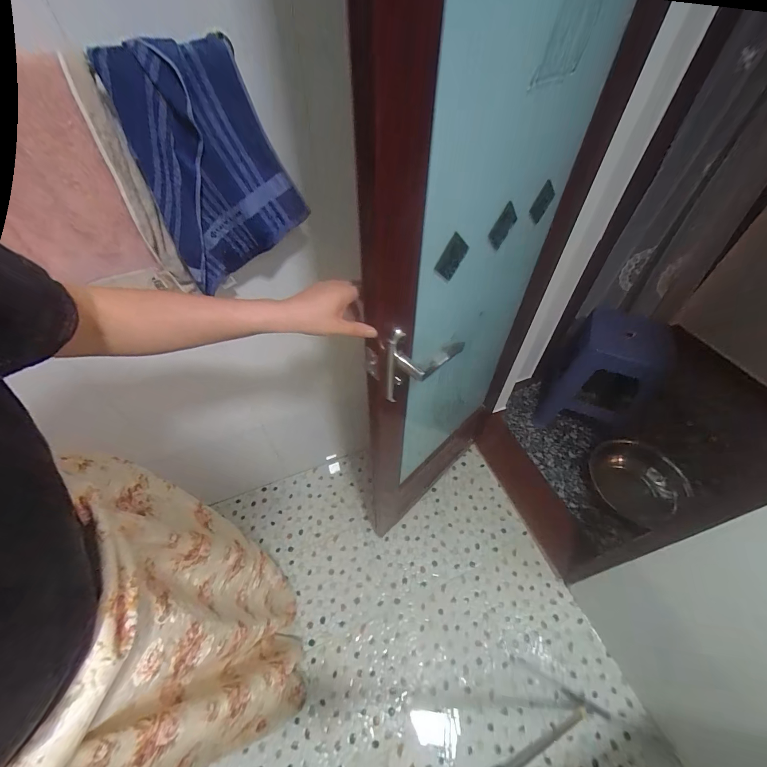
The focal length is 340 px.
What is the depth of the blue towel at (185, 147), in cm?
54.2
